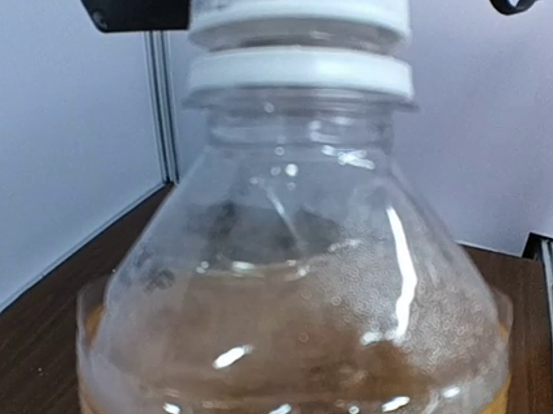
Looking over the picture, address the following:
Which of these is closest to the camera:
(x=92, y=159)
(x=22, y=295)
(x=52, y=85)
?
(x=22, y=295)

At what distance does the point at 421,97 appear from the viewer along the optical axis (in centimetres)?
64.1

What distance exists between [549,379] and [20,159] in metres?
0.754

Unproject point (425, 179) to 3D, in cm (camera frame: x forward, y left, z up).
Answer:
(69.7, -24.6, 4.7)

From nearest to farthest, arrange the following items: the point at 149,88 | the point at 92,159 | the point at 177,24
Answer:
the point at 177,24 < the point at 92,159 < the point at 149,88

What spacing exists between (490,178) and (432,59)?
0.214 m

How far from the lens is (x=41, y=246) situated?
2.032ft

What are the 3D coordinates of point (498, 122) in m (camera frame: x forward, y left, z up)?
(0.613, -0.342, 0.136)

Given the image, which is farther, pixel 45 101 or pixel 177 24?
pixel 45 101

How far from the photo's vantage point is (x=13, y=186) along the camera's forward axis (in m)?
0.559

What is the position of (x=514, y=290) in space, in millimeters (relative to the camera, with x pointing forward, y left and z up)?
(554, -338, -115)

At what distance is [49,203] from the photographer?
627 mm

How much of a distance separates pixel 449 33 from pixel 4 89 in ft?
2.091

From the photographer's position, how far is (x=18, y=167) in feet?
1.852

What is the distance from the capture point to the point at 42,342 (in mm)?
481

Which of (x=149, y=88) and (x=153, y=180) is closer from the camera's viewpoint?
(x=149, y=88)

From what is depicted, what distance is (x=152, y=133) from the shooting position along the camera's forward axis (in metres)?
0.840

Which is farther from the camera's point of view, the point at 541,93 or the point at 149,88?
the point at 149,88

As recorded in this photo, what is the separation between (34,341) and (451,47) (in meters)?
0.704

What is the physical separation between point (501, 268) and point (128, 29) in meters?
0.636

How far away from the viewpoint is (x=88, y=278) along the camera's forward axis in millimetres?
599

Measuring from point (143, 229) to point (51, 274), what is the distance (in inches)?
6.89

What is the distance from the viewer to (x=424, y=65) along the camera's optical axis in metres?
0.618
